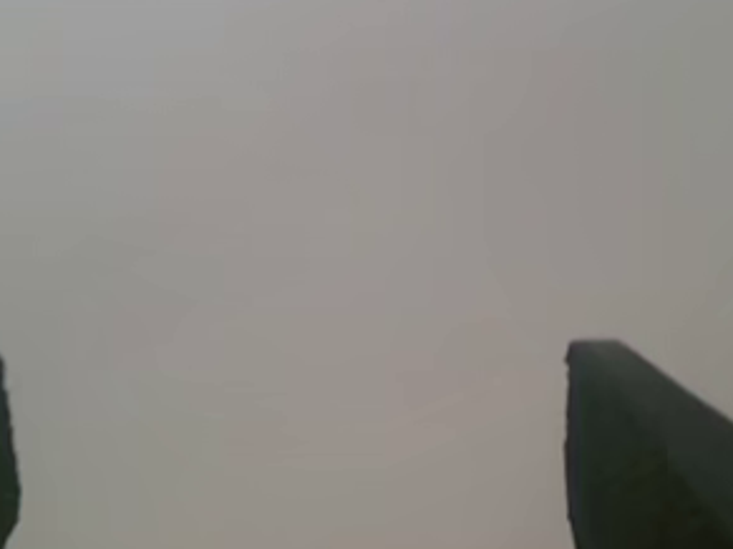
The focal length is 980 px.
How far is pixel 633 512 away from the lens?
0.097 m

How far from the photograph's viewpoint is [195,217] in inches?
15.15

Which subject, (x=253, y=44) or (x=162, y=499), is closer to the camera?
(x=253, y=44)

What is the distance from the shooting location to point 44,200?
376mm

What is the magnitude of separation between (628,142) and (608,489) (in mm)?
292

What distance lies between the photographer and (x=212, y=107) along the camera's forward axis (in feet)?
1.185

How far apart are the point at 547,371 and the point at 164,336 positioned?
0.165m

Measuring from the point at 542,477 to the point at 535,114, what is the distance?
183mm

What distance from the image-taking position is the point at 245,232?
39.0 centimetres

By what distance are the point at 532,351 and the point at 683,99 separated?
0.415ft

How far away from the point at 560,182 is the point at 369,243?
8.0 cm

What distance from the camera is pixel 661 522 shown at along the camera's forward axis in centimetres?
8.9

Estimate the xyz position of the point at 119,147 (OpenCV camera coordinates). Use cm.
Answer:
(-9.2, -4.8, 36.7)

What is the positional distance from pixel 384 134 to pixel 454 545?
218mm

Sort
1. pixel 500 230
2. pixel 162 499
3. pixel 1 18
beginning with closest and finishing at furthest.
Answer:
1. pixel 1 18
2. pixel 500 230
3. pixel 162 499

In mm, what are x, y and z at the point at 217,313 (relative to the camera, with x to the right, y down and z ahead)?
(-60, 15, 408)

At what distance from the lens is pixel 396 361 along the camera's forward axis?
0.427m

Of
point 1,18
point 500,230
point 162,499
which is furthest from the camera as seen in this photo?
point 162,499

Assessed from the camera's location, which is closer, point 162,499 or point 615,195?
point 615,195

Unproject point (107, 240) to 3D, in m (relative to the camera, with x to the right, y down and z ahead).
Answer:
(-0.101, -0.014, 0.388)

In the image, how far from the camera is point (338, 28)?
1.141 ft

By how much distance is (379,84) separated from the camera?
1.181ft
